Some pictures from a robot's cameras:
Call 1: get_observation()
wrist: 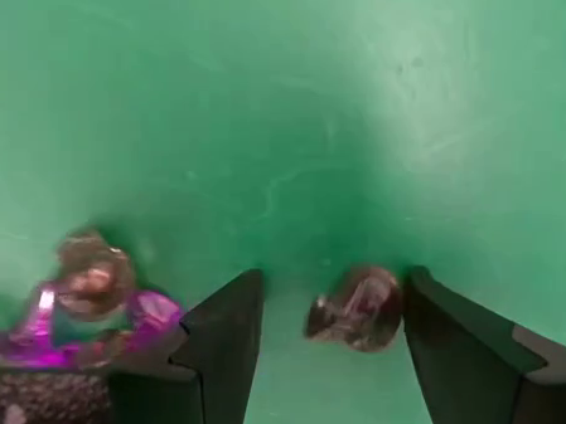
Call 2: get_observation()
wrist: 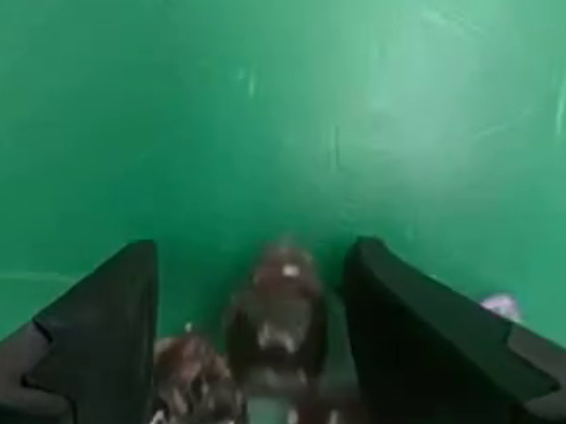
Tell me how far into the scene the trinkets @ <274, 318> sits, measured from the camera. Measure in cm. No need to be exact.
11 centimetres
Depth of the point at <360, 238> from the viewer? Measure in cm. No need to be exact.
11 centimetres
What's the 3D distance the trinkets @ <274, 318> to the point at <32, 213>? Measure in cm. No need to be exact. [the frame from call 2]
5 centimetres
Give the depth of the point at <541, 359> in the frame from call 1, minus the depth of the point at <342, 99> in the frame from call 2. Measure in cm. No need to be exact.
-5 centimetres
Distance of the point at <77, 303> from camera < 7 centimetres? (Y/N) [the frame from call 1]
N
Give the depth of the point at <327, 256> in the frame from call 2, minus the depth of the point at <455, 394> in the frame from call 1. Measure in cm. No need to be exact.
4 centimetres
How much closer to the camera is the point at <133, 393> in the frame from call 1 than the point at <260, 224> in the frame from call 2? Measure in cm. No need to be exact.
7 centimetres
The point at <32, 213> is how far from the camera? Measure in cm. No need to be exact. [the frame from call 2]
11 centimetres
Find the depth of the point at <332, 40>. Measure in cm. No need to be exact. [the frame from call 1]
10 centimetres
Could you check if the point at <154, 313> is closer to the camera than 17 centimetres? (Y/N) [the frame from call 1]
Y
